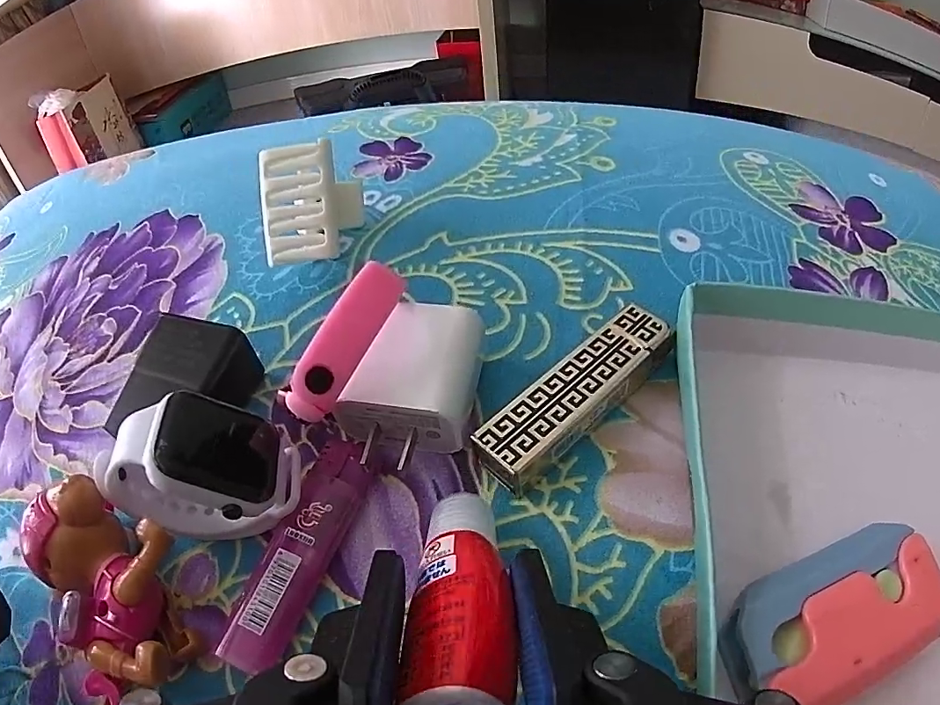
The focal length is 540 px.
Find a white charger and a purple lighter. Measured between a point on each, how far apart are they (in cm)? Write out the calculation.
White charger: at (411, 388), depth: about 16.0 cm
Purple lighter: at (279, 591), depth: about 14.3 cm
Difference across the image: about 6.9 cm
Depth difference = 16.0 - 14.3 = 1.7 cm
Distance = sqrt(difference across the image^2 + depth difference^2) = sqrt(6.9^2 + 1.7^2) = 7.1 cm
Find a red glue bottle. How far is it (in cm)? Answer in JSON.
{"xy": [455, 698], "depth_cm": 8.7}
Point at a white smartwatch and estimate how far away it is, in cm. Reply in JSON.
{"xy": [206, 468], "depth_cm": 13.4}
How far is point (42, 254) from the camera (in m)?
0.290
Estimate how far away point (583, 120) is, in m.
0.271
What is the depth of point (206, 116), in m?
1.306
